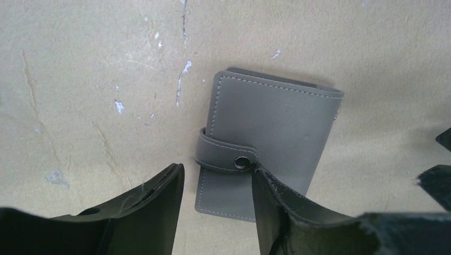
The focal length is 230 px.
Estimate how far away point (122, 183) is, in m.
0.178
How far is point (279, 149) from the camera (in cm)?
14.4
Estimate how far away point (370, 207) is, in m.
0.184
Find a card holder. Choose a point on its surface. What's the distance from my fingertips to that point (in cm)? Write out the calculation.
Where the fingertips would meet: at (216, 168), depth ≈ 14.8 cm
Card holder: at (273, 111), depth ≈ 13.4 cm
Forward = object depth − fingertip depth = 13.4 − 14.8 = -1.4 cm
Right of the fingertips ≈ 3.4 cm
Down from the fingertips ≈ -3.5 cm
Straight-line distance = √(forward² + right² + down²) = √((-1.4)² + 3.4² + (-3.5)²) = 5.1 cm
